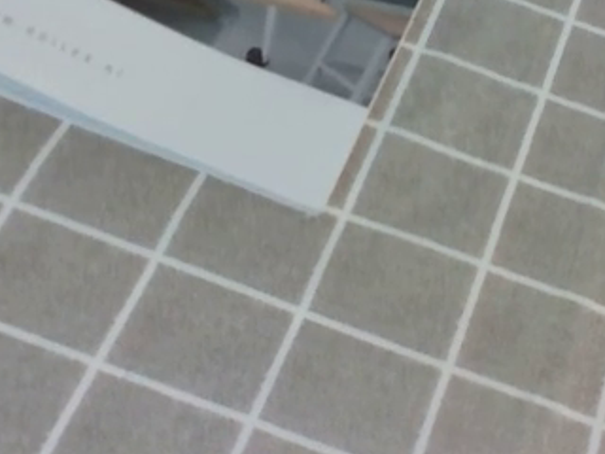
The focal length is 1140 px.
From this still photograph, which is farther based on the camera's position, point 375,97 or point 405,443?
point 375,97

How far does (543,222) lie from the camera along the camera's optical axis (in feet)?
1.26

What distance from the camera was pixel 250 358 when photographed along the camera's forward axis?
35.0 centimetres

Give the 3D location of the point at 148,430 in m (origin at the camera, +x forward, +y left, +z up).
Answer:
(0.336, 0.044, -0.058)

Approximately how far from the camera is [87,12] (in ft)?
1.32

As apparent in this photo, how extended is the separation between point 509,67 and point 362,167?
7.5 centimetres

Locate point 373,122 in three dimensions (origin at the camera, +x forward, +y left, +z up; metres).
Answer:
(0.400, -0.025, 0.037)

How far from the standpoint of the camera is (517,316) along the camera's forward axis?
365 millimetres

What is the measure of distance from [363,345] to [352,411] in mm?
22

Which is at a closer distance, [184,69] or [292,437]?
[292,437]

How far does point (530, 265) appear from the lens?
37.5 centimetres

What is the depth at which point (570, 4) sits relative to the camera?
0.44 meters

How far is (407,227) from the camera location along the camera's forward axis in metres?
0.38

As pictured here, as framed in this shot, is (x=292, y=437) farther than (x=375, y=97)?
No

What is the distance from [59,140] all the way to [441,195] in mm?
128

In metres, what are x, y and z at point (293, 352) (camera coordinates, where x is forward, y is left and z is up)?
(0.352, 0.003, -0.038)

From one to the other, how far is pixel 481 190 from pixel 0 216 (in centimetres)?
15.7

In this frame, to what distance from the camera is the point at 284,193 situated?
380 millimetres

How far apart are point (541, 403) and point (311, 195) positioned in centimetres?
10.1

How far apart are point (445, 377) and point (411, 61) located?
125 millimetres

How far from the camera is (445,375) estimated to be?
352mm
